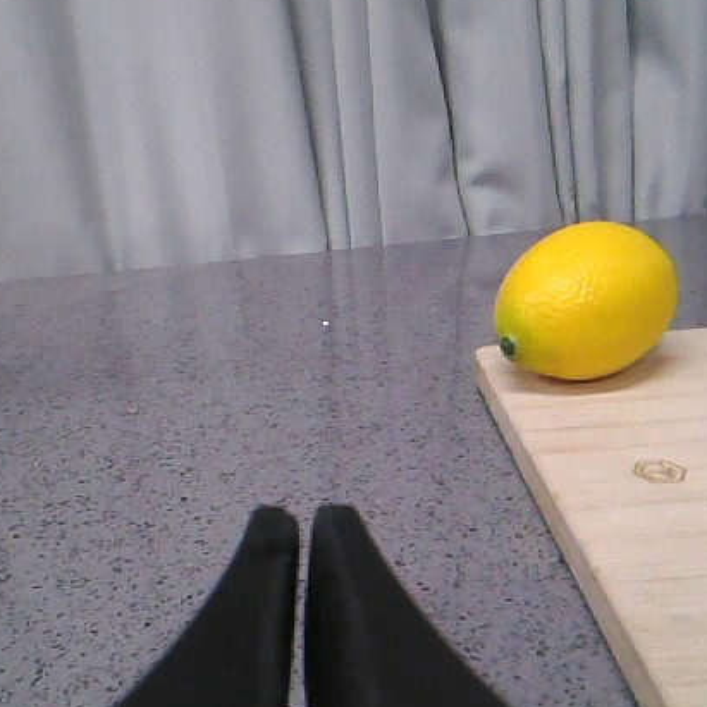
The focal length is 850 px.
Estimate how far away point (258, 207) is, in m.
0.733
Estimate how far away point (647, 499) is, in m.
0.285
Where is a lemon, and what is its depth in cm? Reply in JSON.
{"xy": [589, 300], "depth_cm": 35.0}
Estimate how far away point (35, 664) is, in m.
0.265
